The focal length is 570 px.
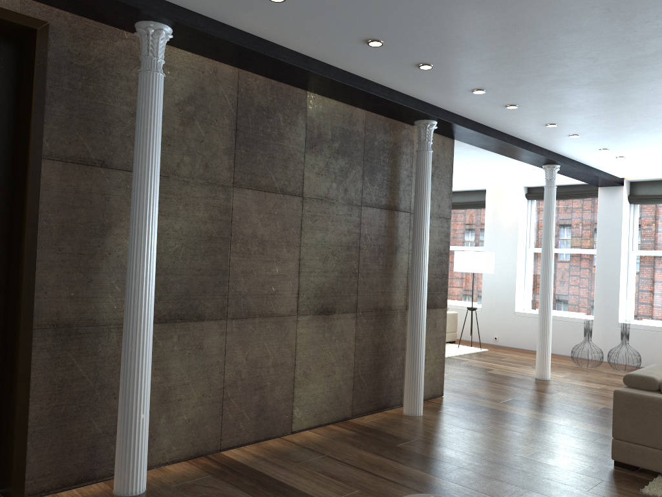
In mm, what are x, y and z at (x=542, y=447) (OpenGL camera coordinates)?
(1771, -1663, -4795)

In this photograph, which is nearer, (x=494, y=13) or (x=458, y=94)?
(x=494, y=13)

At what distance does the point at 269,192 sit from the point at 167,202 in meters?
0.92

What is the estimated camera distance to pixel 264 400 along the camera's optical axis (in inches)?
181

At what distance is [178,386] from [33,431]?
961 mm

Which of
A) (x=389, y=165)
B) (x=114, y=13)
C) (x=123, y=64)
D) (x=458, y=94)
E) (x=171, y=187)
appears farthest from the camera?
(x=389, y=165)

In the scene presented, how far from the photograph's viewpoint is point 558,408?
6.18 metres

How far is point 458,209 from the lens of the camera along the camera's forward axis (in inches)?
466

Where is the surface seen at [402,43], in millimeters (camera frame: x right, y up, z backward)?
(492, 1410, -3950)

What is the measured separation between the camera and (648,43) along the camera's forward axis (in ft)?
12.3

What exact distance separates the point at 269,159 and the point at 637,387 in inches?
134

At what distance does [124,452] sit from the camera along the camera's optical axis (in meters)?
3.49

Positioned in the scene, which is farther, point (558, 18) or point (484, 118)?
point (484, 118)

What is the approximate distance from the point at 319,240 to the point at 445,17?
2.17 m

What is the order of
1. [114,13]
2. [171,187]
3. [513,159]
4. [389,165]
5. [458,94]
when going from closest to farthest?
1. [114,13]
2. [171,187]
3. [458,94]
4. [389,165]
5. [513,159]

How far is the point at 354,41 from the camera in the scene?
3946 millimetres

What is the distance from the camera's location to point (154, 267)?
359 cm

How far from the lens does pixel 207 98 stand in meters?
4.17

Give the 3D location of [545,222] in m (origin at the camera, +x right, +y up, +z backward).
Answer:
(2.91, 0.36, -7.78)

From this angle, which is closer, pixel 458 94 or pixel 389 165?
pixel 458 94

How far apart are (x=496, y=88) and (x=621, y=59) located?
1.03m

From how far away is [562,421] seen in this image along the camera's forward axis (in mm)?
5638

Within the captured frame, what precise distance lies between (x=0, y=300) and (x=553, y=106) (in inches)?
187
